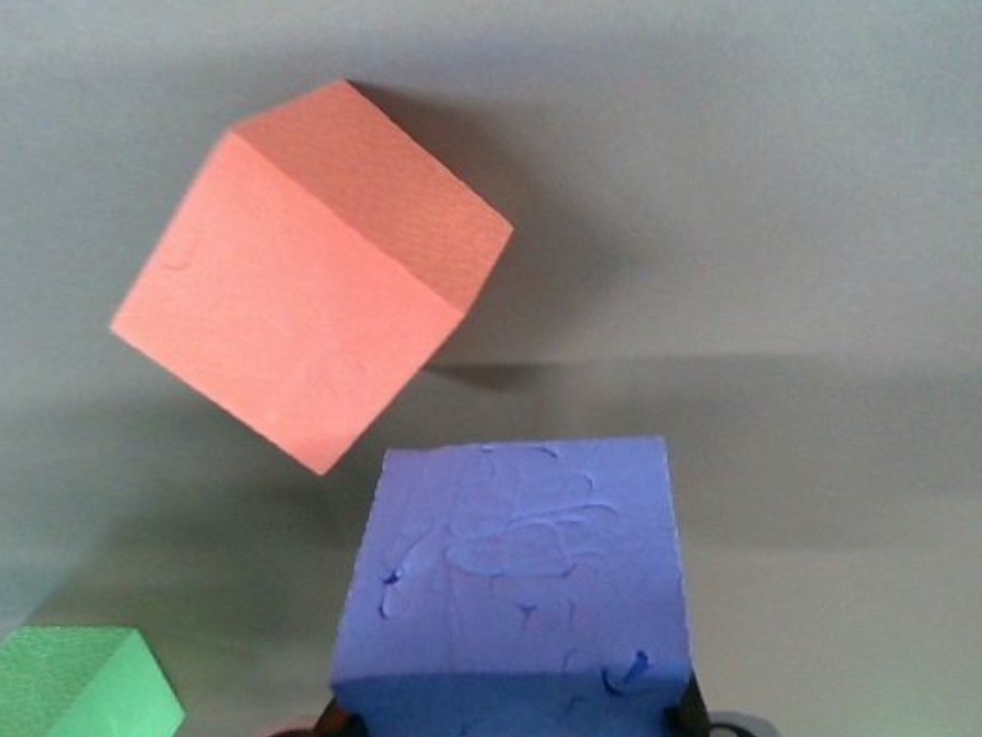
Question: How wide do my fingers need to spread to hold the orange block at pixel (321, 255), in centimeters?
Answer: Roughly 5.9cm.

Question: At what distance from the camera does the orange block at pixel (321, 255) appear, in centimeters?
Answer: Depth: 15.3cm.

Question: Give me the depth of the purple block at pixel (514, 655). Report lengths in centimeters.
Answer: It's roughly 12.2cm from the lens.

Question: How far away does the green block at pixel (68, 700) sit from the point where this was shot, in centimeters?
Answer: Maybe 29.0cm.

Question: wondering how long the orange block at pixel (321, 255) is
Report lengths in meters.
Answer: Maybe 0.084m.

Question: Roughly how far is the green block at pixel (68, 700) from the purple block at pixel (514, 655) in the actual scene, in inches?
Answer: The distance is about 10.6in.

